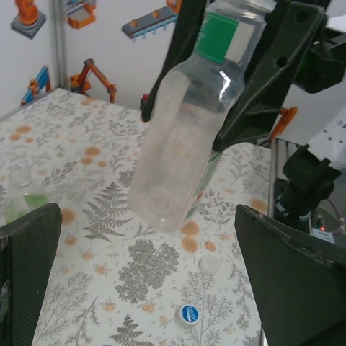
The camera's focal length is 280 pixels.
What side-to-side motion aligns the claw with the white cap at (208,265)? Right: 10.8 cm
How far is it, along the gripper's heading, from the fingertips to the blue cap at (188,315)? About 2.3 cm
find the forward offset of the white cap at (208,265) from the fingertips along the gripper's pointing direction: About 11.1 cm
